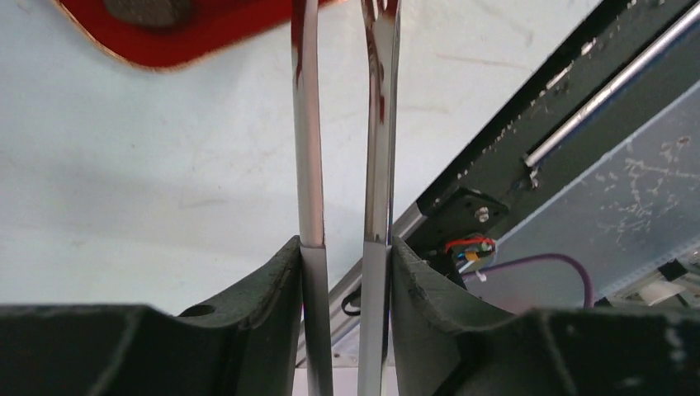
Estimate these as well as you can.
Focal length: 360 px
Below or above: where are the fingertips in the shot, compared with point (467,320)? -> above
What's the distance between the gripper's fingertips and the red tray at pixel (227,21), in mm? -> 121
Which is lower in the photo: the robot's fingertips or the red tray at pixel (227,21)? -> the robot's fingertips
